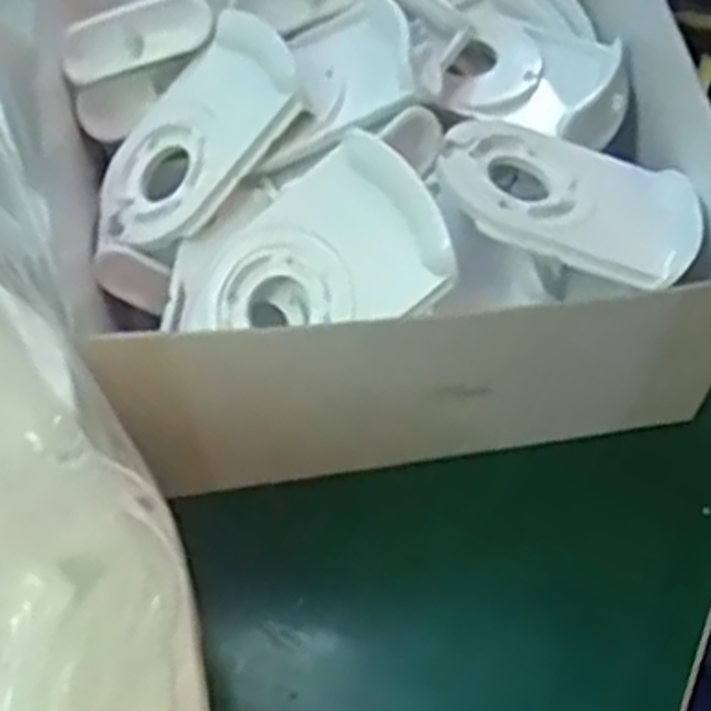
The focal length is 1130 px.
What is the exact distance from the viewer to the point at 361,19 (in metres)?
0.406

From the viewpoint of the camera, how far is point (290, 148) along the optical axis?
14.72 inches

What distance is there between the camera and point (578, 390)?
1.192 feet

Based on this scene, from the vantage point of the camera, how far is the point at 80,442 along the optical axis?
26.1 cm

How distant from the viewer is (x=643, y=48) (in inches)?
15.45

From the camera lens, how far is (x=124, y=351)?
317 mm

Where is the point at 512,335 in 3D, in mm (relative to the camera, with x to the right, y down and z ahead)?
(45, -6, 321)

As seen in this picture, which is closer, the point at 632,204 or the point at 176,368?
the point at 176,368

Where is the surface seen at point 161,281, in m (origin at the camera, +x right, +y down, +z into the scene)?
(-0.065, -0.024, 0.385)

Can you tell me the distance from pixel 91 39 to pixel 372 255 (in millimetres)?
145

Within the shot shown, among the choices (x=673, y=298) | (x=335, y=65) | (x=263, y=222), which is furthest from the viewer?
(x=335, y=65)

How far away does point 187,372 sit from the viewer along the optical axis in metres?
0.325

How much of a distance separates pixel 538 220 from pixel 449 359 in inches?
2.03

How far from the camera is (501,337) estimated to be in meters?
0.321

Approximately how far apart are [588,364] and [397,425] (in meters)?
0.064

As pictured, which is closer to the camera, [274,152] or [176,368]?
[176,368]

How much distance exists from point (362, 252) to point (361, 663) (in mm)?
127

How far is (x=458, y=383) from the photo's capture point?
343 mm

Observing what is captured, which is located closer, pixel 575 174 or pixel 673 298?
pixel 673 298

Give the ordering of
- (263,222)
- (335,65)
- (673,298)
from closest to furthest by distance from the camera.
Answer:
(673,298), (263,222), (335,65)

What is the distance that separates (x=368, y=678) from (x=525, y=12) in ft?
0.830

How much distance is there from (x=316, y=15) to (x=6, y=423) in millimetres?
199

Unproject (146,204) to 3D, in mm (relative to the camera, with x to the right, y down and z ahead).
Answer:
(-70, -50, 387)
